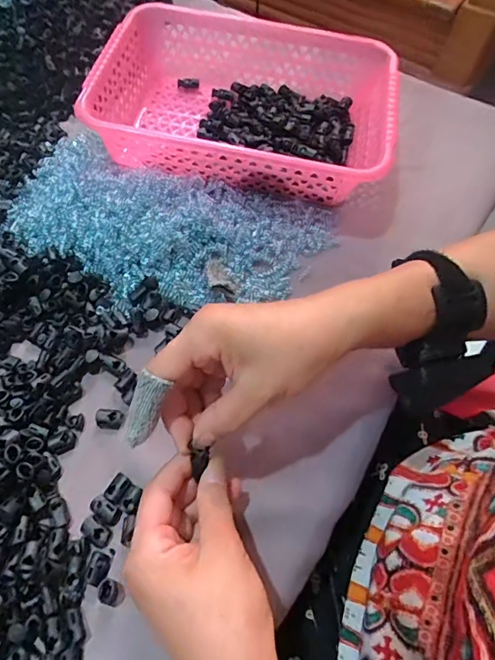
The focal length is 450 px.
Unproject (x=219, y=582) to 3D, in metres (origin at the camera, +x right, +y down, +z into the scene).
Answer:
(-0.017, 0.130, 0.245)

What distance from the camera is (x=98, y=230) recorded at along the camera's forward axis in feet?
1.334

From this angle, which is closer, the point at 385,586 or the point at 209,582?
the point at 209,582

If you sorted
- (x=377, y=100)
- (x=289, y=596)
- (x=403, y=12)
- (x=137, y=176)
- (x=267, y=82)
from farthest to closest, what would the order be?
(x=403, y=12)
(x=267, y=82)
(x=377, y=100)
(x=137, y=176)
(x=289, y=596)

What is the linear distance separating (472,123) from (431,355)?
403 millimetres

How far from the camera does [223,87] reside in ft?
1.836

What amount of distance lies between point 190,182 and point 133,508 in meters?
0.313

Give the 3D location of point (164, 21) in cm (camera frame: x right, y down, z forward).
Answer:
(-10.0, -37.0, 50.7)

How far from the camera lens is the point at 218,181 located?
47.2 centimetres

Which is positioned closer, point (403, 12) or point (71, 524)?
point (71, 524)

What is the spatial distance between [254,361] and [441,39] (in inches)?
48.51

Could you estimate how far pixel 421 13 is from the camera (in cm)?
106.9

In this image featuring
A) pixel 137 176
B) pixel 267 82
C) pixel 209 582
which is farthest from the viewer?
pixel 267 82

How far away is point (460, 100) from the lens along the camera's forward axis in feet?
1.934

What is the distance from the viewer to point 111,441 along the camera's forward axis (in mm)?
360

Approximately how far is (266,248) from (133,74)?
10.82 inches

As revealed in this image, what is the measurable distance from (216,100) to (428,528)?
0.491 meters

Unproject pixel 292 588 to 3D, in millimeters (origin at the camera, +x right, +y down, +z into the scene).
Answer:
(28, 175, 328)

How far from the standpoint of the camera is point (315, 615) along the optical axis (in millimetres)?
391

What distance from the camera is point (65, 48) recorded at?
0.519 m

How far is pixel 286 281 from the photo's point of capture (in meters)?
0.434

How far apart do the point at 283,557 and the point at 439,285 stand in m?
0.215

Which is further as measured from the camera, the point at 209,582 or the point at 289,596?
the point at 289,596
